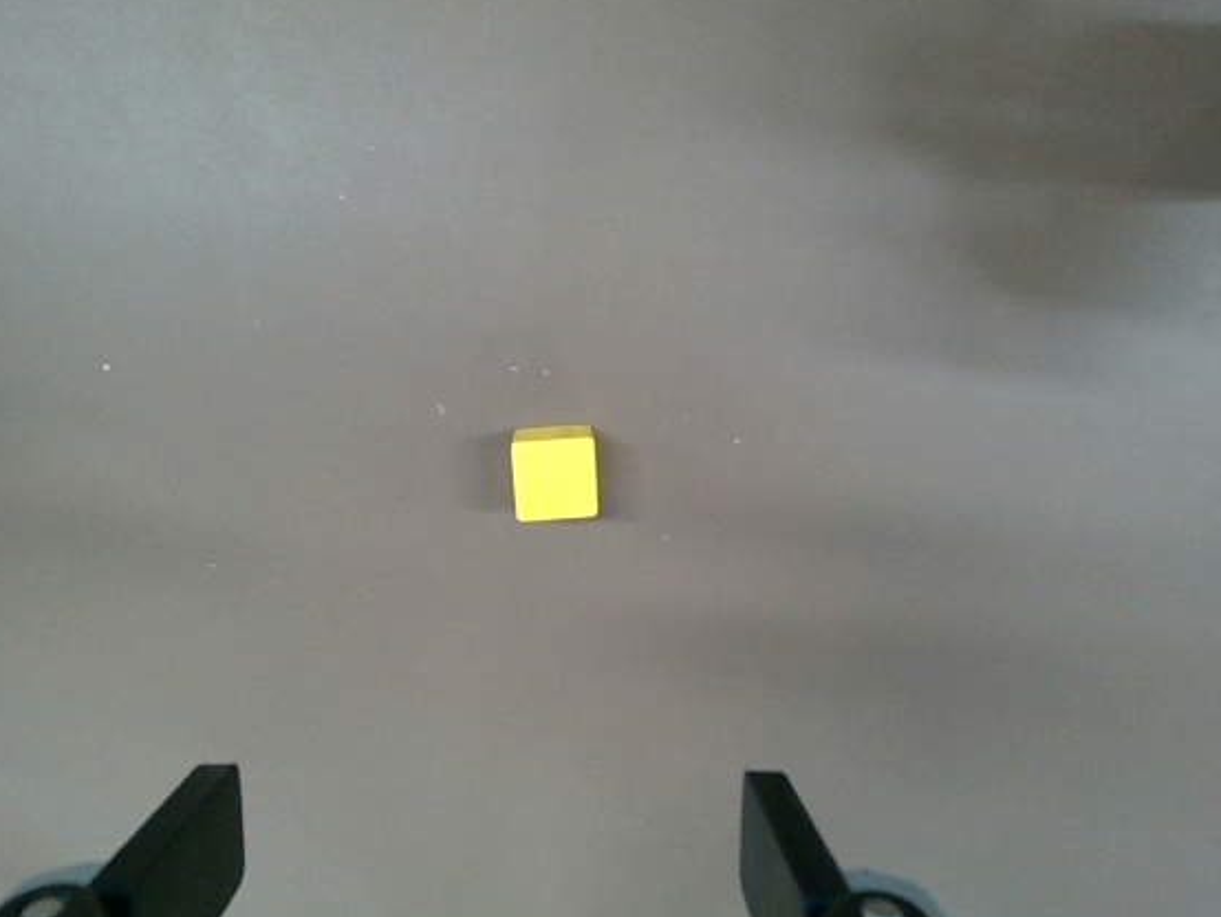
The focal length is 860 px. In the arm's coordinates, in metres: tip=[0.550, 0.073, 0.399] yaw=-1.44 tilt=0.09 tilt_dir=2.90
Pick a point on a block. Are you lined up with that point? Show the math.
Block: pixel (552, 477)
Going straight down, the gripper lands at: (551, 465)
Offset right in the picture ≈ 0.001 m
Offset up in the picture ≈ -0.007 m
Picture right, in the arm's axes = (cos(yaw), sin(yaw)) = (cos(-1.44), sin(-1.44)) = (0.130, -0.991)
Picture up, in the arm's axes = (-sin(yaw), cos(yaw)) = (0.991, 0.130)
Move = offset right × picture right + offset up × picture up = 0.001 × (0.130, -0.991) + (-0.007) × (0.991, 0.130) = (-0.007, -0.002) m
Target = tip + move = (0.550, 0.073) + (-0.007, -0.002) = (0.543, 0.071) m
Distance to move = √((-0.007)² + (-0.002)²) = 0.007 m
Lined up (within 0.02 m)? 0.007 < 0.02, so yes
